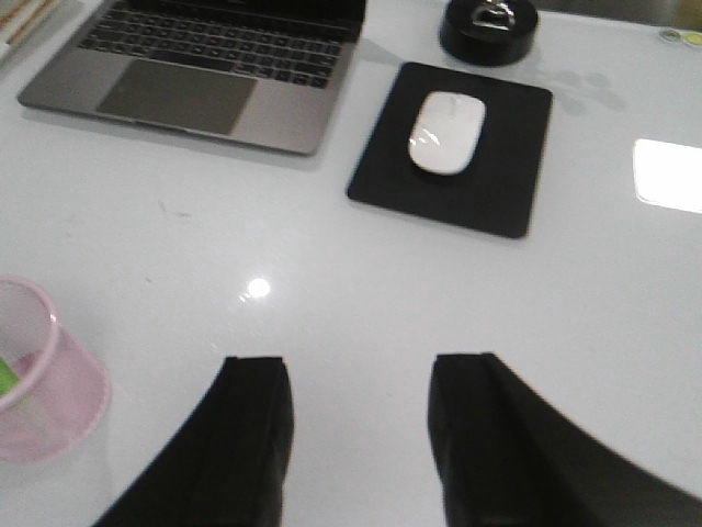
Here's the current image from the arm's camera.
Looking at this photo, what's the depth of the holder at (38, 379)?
0.285 m.
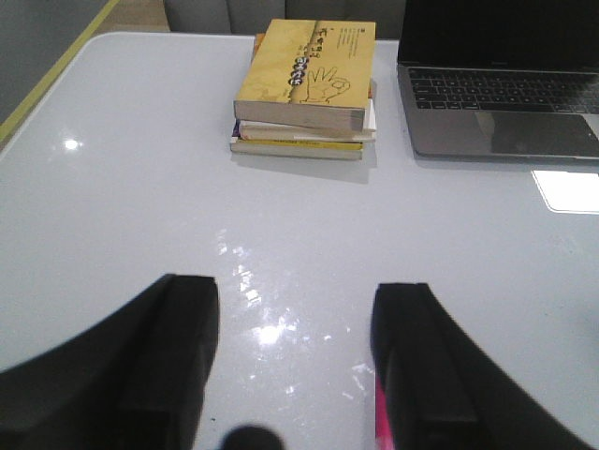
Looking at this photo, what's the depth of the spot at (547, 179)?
0.513 m.
